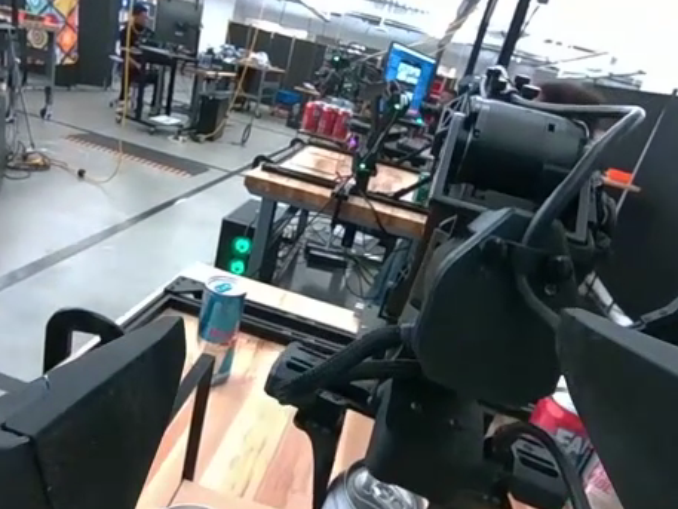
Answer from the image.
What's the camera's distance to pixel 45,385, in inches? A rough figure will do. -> Around 3in.
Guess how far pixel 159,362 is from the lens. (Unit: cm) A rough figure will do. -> Approximately 9cm.
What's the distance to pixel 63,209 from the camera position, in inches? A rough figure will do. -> Approximately 130in.
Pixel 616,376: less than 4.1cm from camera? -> No
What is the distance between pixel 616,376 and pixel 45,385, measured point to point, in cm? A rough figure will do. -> That's roughly 10cm.
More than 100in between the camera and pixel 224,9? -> Yes
